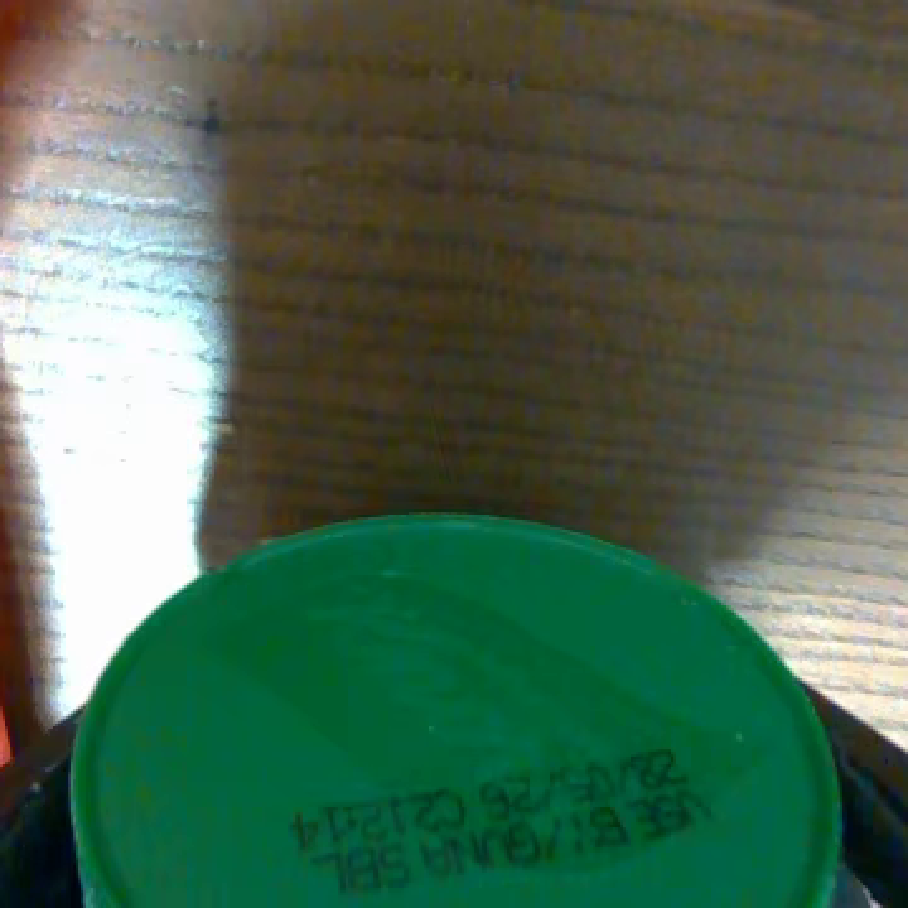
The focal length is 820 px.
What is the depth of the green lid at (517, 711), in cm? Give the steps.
Physical span ≈ 6.2 cm
Opposite edges: (87, 711), (810, 711)
Span in the image = 810 - 87 = 723 px
Distance = focal length × physical span / span in the image = 820 × 6.2 / 723 = 7.0 cm
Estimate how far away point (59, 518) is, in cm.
10.8
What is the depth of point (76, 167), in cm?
9.0
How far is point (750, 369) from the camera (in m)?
0.10
